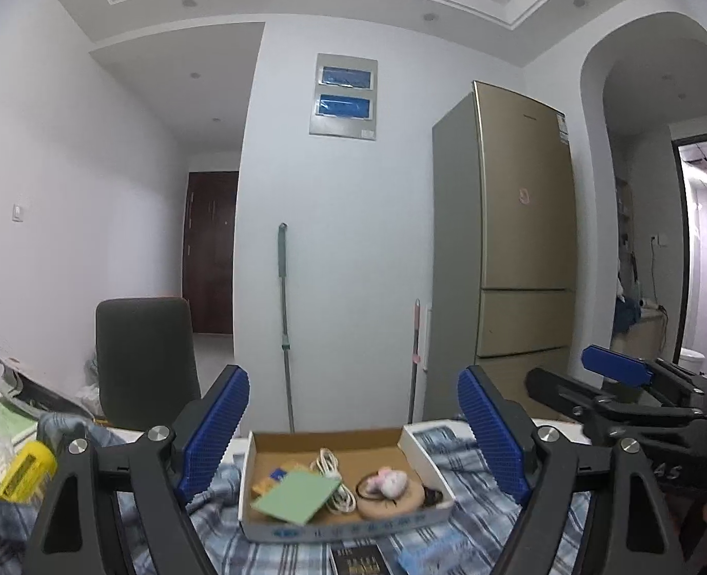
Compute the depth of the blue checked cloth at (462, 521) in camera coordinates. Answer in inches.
11.3
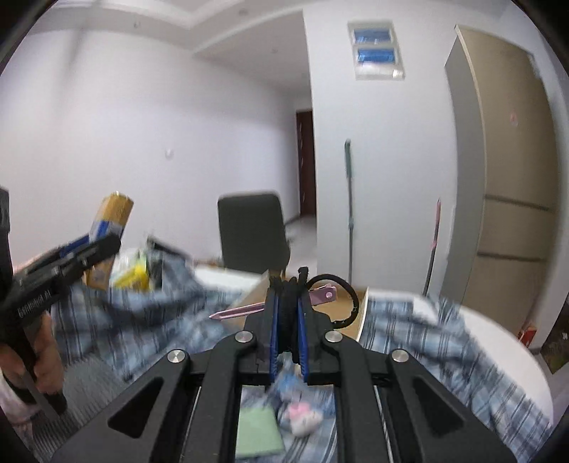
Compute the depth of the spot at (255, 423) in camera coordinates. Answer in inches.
7.9
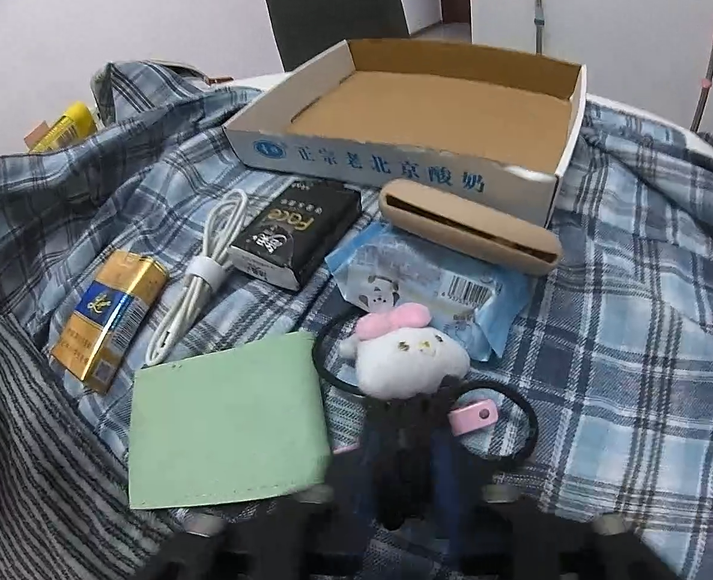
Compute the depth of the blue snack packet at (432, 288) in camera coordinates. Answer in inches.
5.6
